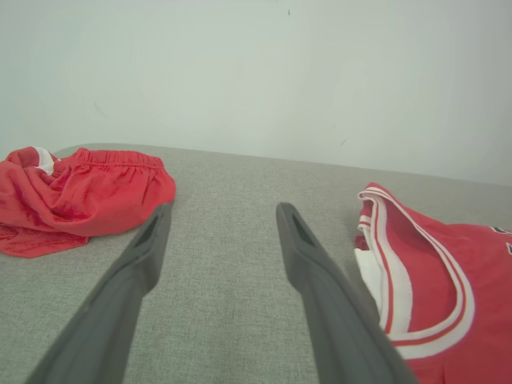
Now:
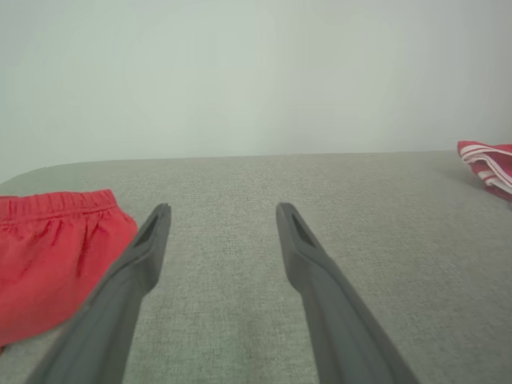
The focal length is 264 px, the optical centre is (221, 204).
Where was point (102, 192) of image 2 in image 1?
[157, 158]
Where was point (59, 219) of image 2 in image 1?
[135, 167]
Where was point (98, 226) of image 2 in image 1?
[154, 178]
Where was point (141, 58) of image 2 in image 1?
[183, 68]
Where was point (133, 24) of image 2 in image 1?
[181, 40]
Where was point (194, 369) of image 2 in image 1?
[208, 264]
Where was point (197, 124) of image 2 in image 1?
[220, 126]
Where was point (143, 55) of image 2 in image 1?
[184, 65]
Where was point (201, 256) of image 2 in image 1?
[217, 210]
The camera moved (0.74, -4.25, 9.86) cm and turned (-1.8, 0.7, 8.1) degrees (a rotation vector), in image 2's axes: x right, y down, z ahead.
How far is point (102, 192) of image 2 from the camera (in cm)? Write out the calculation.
Match in image 1: (157, 158)
Lens distortion: small
With the camera's turn undone = (157, 158) rotated by (1.8, -0.7, -8.1) degrees = (147, 159)
Disparity in x = 147 - 102 = 45 px
Pixels from centre = 147 - 221 = -74 px
Depth = (focal length * move right - pixels from centre * move ahead) / disparity = (264 * 0.74 - (-74) * 9.86) / 45 = (195.36 - (-729.64)) / 45 = 925 / 45 = 20.6 cm
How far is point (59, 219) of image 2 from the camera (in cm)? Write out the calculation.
Match in image 1: (135, 167)
Lens distortion: small
With the camera's turn undone = (135, 167) rotated by (1.8, -0.7, -8.1) degrees = (126, 171)
Disparity in x = 126 - 59 = 67 px
Pixels from centre = 126 - 221 = -95 px
Depth = (focal length * move right - pixels from centre * move ahead) / disparity = (264 * 0.74 - (-95) * 9.86) / 67 = (195.36 - (-936.7)) / 67 = 1132.06 / 67 = 16.9 cm
